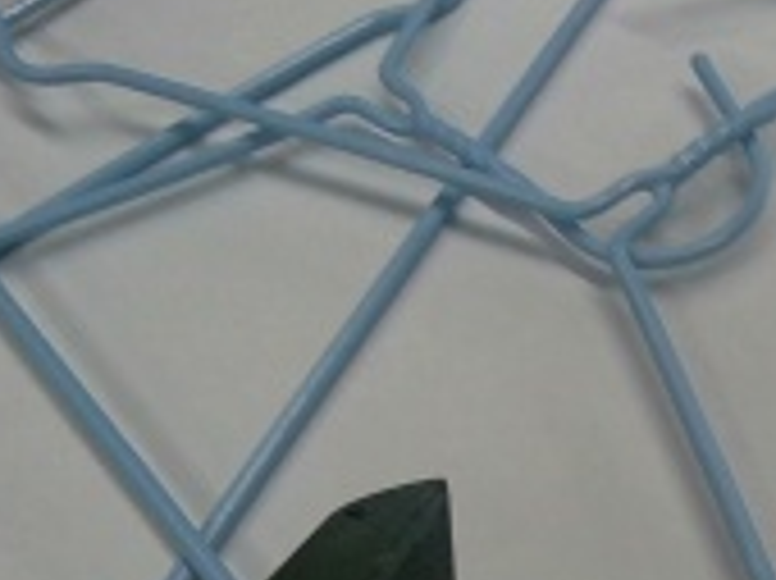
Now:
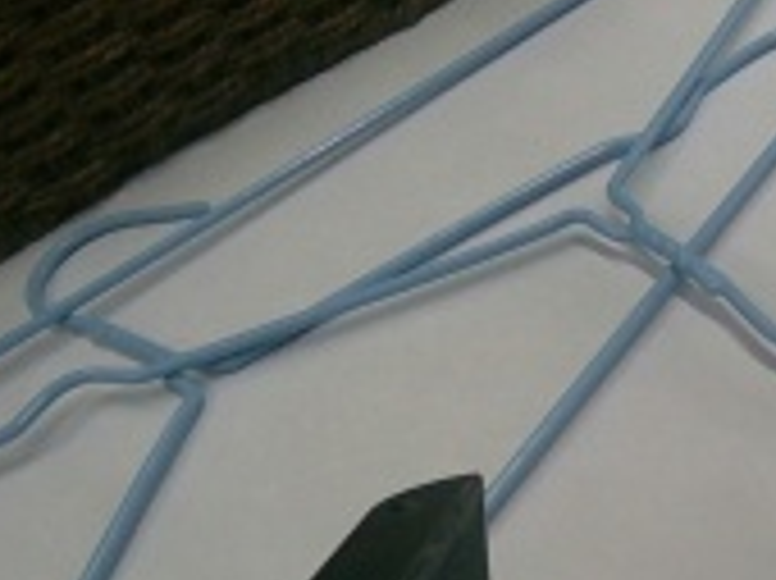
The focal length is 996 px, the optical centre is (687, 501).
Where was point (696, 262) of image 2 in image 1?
[490, 159]
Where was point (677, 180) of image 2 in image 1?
[461, 61]
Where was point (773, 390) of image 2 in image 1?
[589, 303]
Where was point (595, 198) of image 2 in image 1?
[365, 82]
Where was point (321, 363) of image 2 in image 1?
[39, 286]
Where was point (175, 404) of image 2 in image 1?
out of view
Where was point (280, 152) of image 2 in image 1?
out of view
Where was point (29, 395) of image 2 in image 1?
out of view
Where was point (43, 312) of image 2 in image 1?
out of view
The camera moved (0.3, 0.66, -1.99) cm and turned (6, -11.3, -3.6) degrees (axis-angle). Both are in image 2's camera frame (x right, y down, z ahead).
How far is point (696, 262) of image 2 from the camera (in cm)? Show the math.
Same point in image 1: (490, 159)
Lens distortion: small
With the camera's turn undone = (490, 159) rotated by (-6, 11.3, 3.6) degrees = (709, 272)
Shift in x = 709 - 696 = 13 px
Pixels from centre = 709 - 687 = 22 px
Depth = (focal length * move right - pixels from centre * move ahead) / shift = (996 * 0.3 - 22 * (-1.99)) / 13 = (298.8 - (-43.78)) / 13 = 342.58 / 13 = 26.4 cm
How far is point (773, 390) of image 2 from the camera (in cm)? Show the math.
Same point in image 1: (589, 303)
Lens distortion: small
With the camera's turn undone = (589, 303) rotated by (-6, 11.3, 3.6) degrees = (795, 410)
Shift in x = 795 - 773 = 22 px
Pixels from centre = 795 - 687 = 108 px
Depth = (focal length * move right - pixels from centre * move ahead) / shift = (996 * 0.3 - 108 * (-1.99)) / 22 = (298.8 - (-214.92)) / 22 = 513.72 / 22 = 23.4 cm
